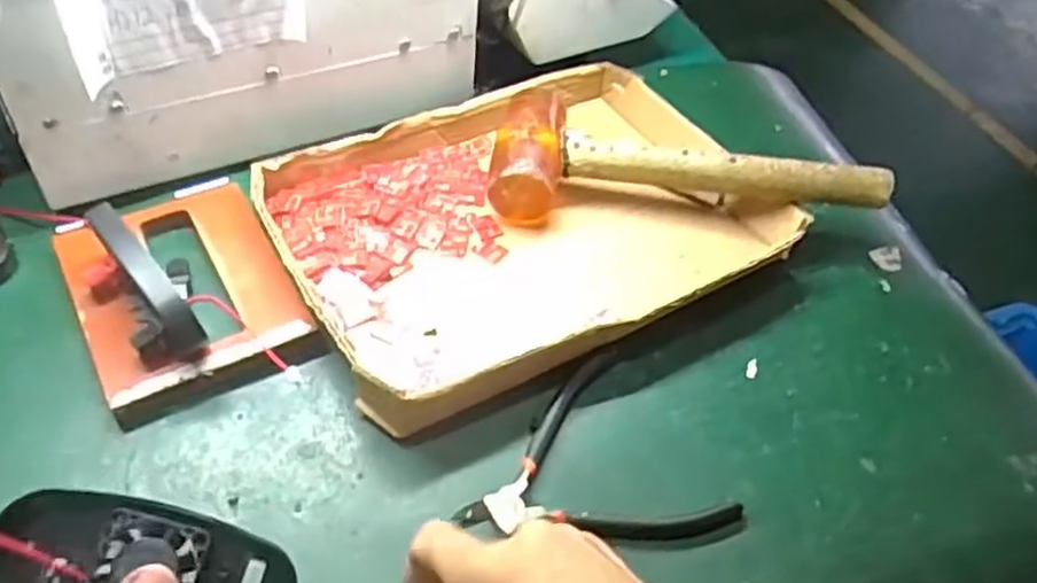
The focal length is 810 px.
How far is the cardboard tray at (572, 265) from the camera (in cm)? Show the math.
Edges: (364, 416), (802, 208)
Physical span: about 33.8 cm
Span in the image = sqrt((802 - 364)^2 + (416 - 208)^2) = 485 px
Distance from the camera = focal length * physical span / span in the image = 810 * 33.8 / 485 = 56.4 cm
